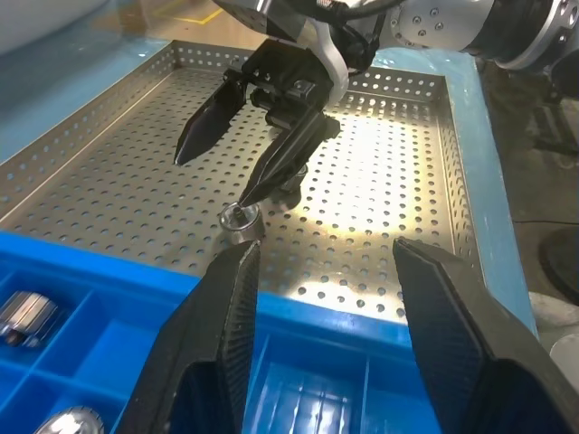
* **farther from lens, point (x=501, y=261) or point (x=53, y=30):** point (x=53, y=30)
* **point (x=114, y=363) camera range:** 8.5 in
* **point (x=114, y=363) / point (x=53, y=30) distance:** 25.3 in
* **camera-nearest of point (x=92, y=57) and point (x=366, y=293):** point (x=366, y=293)
* **straight-line distance point (x=499, y=317) to point (x=347, y=385):** 6.8 in
* **farther from camera (point (x=499, y=317) vs point (x=347, y=385)):** point (x=347, y=385)
* **measured distance point (x=366, y=293) to point (x=501, y=261):** 5.1 in
